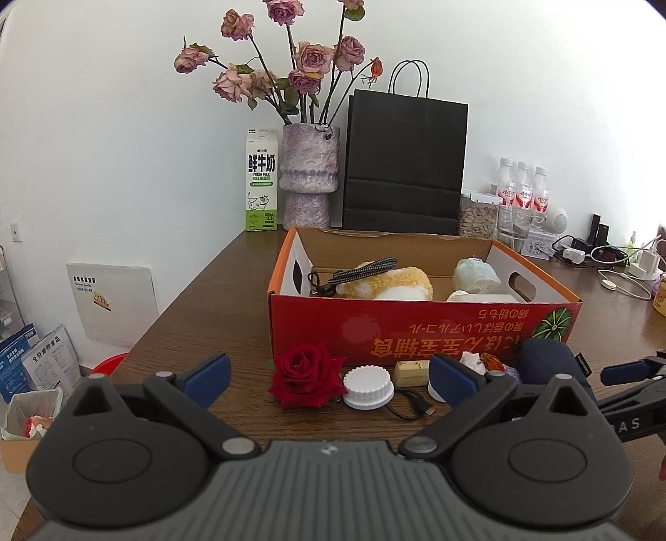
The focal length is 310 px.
[INFO] table position in the image: (217,300)
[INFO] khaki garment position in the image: Khaki garment not visible
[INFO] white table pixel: White table not visible
